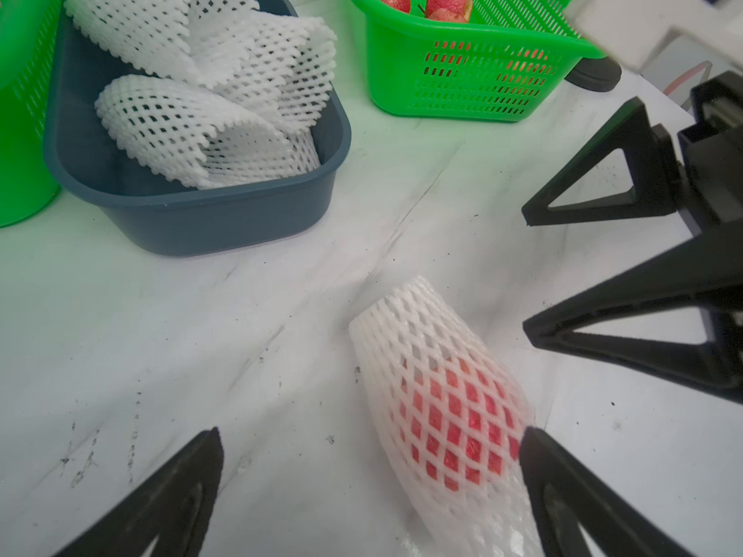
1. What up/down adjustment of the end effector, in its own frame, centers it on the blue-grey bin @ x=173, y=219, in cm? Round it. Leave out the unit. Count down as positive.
-4
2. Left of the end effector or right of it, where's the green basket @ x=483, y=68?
right
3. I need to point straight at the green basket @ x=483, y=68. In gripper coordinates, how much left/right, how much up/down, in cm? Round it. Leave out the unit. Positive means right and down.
(10, -11)
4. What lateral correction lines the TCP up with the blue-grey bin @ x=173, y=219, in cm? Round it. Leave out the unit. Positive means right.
-11
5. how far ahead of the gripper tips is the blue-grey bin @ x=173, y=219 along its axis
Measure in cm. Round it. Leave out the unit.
10
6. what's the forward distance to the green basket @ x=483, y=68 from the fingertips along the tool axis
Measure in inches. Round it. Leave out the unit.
10
